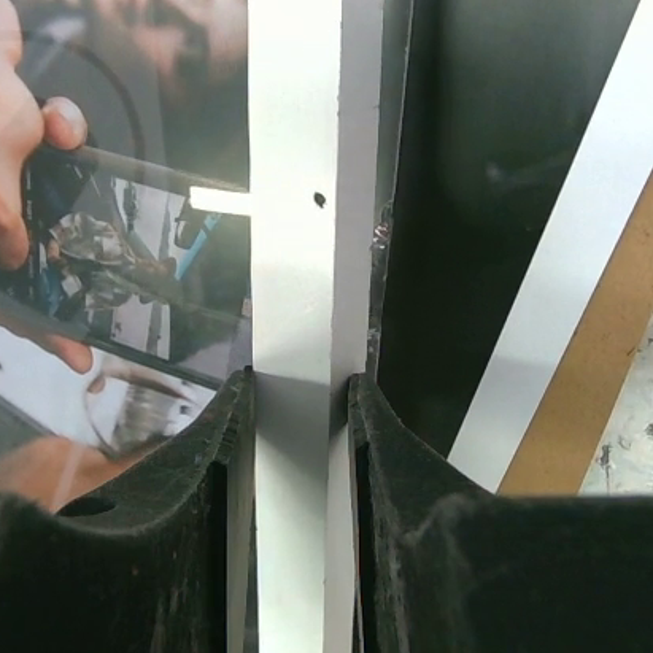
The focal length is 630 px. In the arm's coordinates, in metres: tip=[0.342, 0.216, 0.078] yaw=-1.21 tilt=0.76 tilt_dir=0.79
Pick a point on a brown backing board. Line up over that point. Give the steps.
Brown backing board: pixel (556, 452)
Going straight down, the gripper lands at: (309, 388)
Offset right in the picture ≈ 0.055 m
Offset up in the picture ≈ -0.026 m
Picture right, in the arm's axes = (cos(yaw), sin(yaw)) = (cos(-1.21), sin(-1.21)) = (0.353, -0.936)
Picture up, in the arm's axes = (-sin(yaw), cos(yaw)) = (0.936, 0.353)
Move = offset right × picture right + offset up × picture up = 0.055 × (0.353, -0.936) + (-0.026) × (0.936, 0.353) = (-0.005, -0.061) m
New position = tip + move = (0.342, 0.216) + (-0.005, -0.061) = (0.337, 0.155) m
Distance to move = √((-0.005)² + (-0.061)²) = 0.061 m
Already lined up (within 0.02 m)? 0.061 ≥ 0.02, so no
